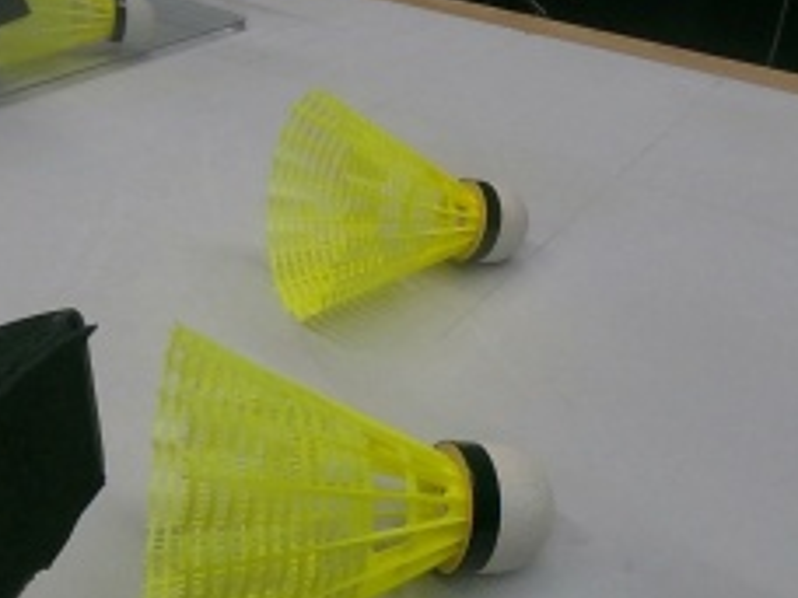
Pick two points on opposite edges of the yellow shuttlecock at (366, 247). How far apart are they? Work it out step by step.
True size ≈ 5.0 cm
Opposite edges: (335, 306), (417, 155)
Apparent size = sqrt((417 - 335)^2 + (306 - 155)^2) = 172 px
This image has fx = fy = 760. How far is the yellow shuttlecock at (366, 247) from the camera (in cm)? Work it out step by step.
Distance = focal length * true size / apparent size = 760 * 5.0 / 172 = 22.1 cm
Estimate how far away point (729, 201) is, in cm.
29.9
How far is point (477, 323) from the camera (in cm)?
23.0
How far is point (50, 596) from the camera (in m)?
0.152
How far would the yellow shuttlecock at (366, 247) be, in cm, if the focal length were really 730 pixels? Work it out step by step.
Distance = focal length * true size / apparent size = 730 * 5.0 / 172 = 21.2 cm
